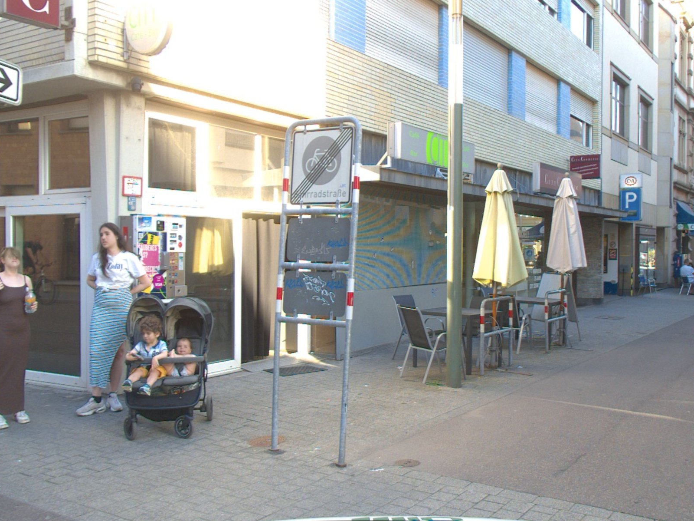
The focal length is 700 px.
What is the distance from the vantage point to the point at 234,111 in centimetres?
847

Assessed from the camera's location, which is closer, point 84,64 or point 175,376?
point 175,376

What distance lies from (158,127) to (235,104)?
3.15 ft

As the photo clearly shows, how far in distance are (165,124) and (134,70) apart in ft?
3.70

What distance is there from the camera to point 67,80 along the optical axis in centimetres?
682

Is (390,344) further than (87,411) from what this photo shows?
Yes

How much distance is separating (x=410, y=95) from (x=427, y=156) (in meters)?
1.49

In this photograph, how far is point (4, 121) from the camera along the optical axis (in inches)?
336

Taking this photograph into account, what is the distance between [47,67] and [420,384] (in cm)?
537

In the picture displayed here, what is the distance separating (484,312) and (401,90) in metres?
4.34

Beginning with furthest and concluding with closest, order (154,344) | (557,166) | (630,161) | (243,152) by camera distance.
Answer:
(243,152), (630,161), (557,166), (154,344)

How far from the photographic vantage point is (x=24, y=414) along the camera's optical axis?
6.54 metres

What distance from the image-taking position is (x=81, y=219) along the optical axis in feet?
25.2

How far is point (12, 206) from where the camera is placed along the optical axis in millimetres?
8357

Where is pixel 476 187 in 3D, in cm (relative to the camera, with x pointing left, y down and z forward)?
(-222, -119, 1199)

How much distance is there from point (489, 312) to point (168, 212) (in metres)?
4.04

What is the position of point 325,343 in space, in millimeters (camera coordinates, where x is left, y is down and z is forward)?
(306, 1135, 10122)

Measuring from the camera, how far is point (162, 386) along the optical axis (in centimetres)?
595

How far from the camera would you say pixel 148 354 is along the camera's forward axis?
6134mm

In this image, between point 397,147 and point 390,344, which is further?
point 390,344

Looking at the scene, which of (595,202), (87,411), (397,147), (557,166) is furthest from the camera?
(595,202)

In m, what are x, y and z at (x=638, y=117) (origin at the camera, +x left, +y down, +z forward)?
(-10.83, -5.06, 25.64)

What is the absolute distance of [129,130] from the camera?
7.35 meters
